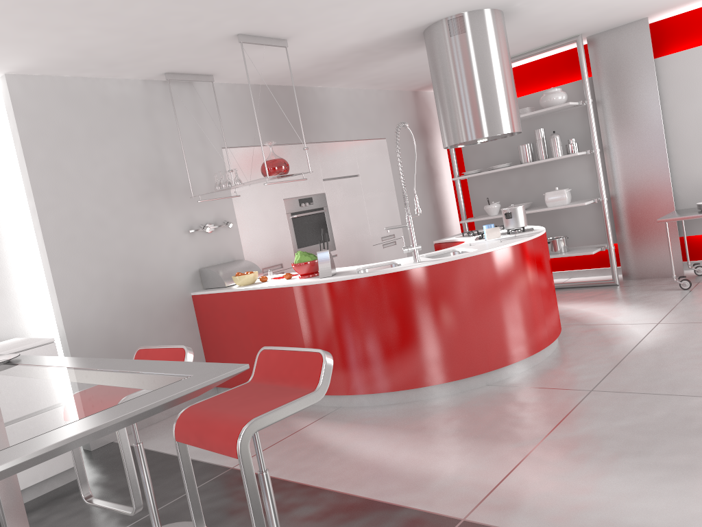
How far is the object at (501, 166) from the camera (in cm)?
683.0
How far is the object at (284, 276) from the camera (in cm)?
477.0
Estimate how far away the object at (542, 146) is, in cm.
651.6
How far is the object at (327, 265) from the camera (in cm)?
418.2
